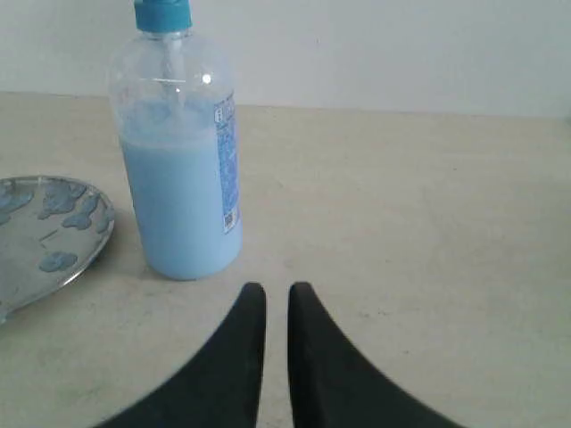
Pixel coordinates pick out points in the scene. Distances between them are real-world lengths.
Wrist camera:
Q: What's the straight distance from the point at (32, 298) over to the point at (347, 100)?
A: About 0.466 m, straight-line.
Q: Give a pixel on a steel plate, and its distance along the optical axis in metres.
A: (45, 234), 0.407 m
Q: the depth at the blue bottle?
A: 0.305 m or so.
